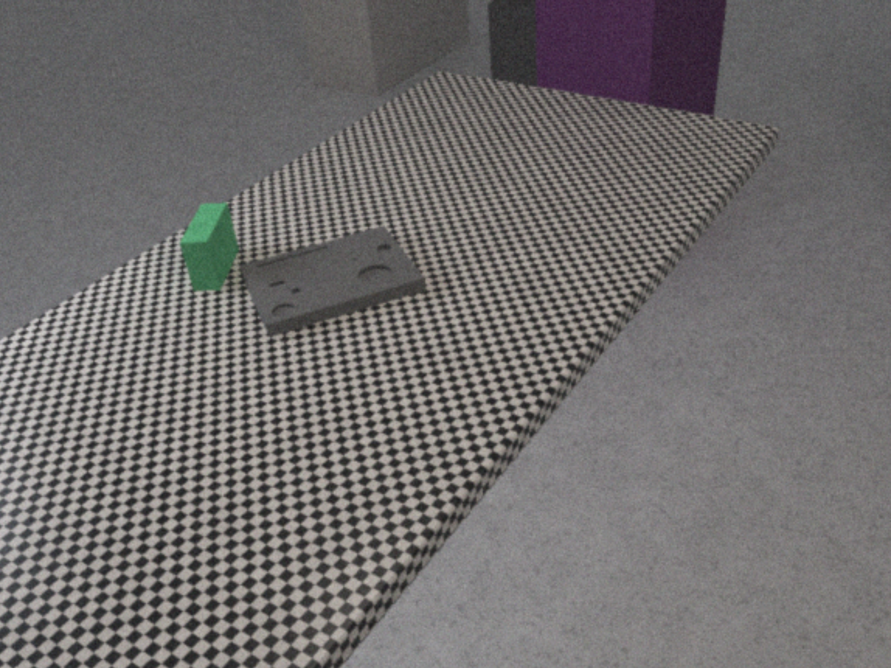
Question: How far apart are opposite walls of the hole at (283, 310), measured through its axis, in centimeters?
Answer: 2.6

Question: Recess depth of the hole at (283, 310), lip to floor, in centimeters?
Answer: 0.4

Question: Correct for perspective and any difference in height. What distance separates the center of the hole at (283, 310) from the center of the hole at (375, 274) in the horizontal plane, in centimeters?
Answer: 11.5

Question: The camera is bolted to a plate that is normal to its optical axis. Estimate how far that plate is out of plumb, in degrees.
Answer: 36

